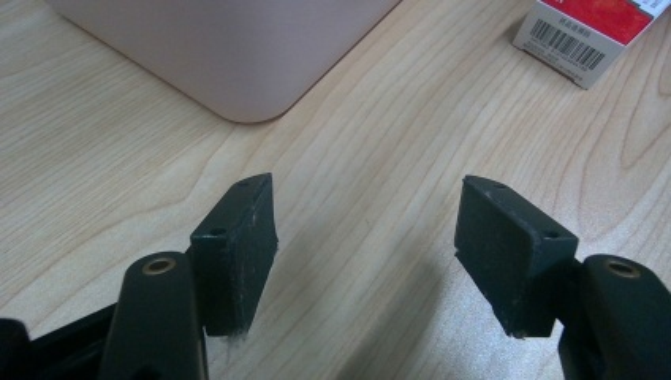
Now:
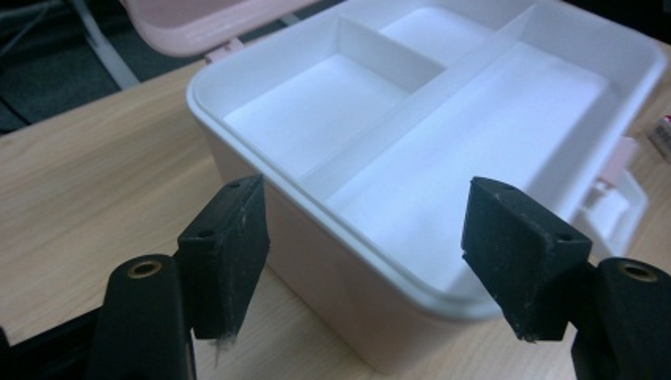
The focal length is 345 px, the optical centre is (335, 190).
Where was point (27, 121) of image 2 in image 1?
out of view
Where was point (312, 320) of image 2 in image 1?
[145, 82]
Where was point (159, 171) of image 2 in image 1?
out of view
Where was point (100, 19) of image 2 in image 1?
out of view
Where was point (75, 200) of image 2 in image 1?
out of view
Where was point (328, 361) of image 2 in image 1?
[166, 125]
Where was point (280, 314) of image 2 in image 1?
[99, 82]
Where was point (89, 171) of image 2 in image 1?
out of view
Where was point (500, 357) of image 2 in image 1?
[421, 93]
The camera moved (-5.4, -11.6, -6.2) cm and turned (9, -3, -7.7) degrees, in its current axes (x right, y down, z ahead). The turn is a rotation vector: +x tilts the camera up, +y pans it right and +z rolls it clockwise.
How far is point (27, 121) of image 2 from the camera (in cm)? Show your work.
Match in image 1: out of view, so can't triangulate
Depth by eye ≈ 114.0 cm
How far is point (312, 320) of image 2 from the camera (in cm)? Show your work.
Match in image 1: (145, 82)
Lens distortion: small
Corrected for the turn = (145, 82) rotated by (-9, 3, 7.7) degrees = (186, 120)
Disparity in y = 120 − 320 = -200 px
Pixels from centre = 120 − 190 = -70 px
Depth = (focal length × move down − pixels from centre × move ahead) / disparity = (345 × (-11.6) − (-70) × (-6.2)) / (-200) = (-4002 − 434) / (-200) = -4436 / (-200) = 22.2 cm
